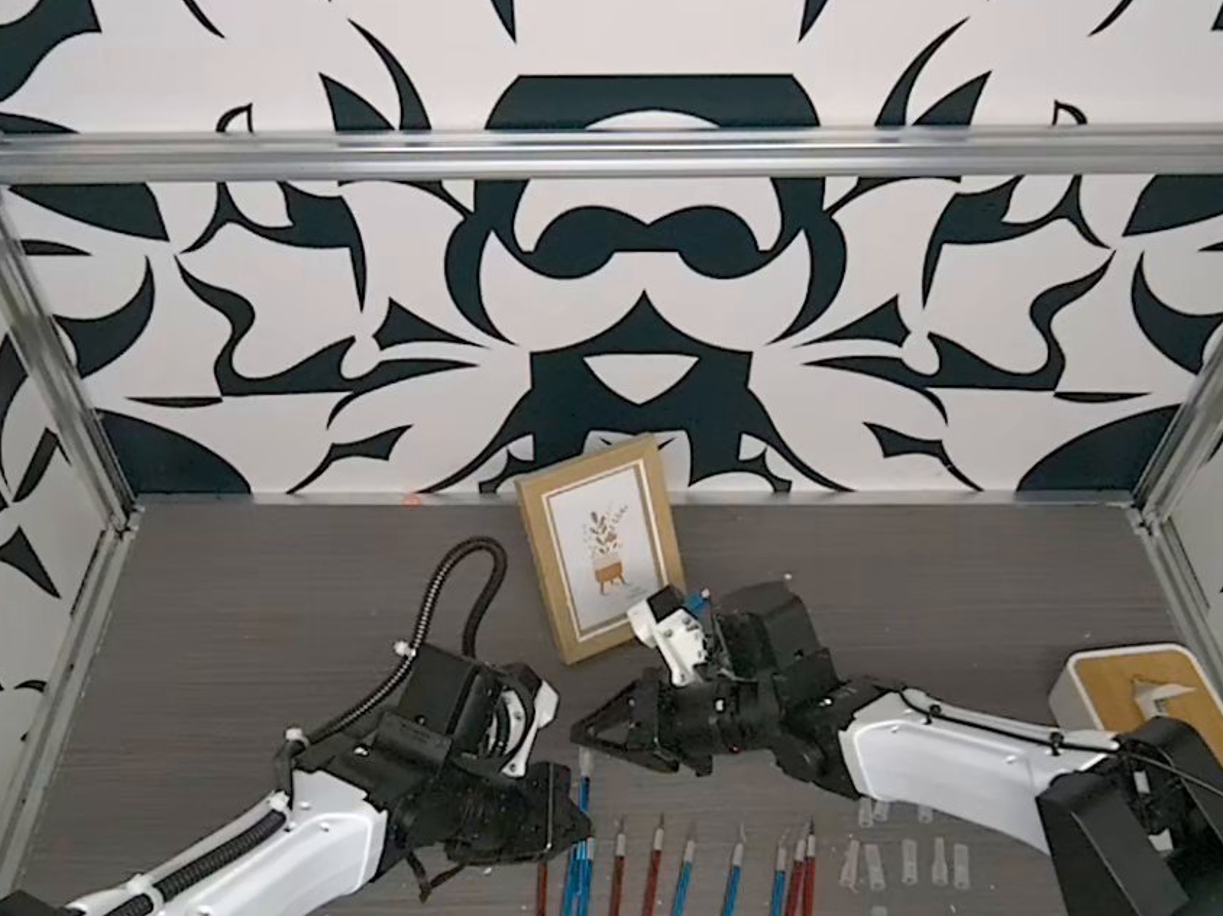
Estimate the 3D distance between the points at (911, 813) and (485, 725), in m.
0.45
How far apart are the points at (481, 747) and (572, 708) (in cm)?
18.5
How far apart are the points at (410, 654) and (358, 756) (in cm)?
8.2
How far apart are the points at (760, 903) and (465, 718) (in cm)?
36.7
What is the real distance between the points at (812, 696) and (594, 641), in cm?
34.9
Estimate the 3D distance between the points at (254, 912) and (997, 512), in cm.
101.0
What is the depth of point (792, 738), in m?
0.75
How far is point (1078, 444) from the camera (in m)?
1.22
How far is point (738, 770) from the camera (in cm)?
101.4
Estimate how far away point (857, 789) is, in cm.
71.7
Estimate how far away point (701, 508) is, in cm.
126.3
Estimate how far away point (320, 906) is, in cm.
59.5
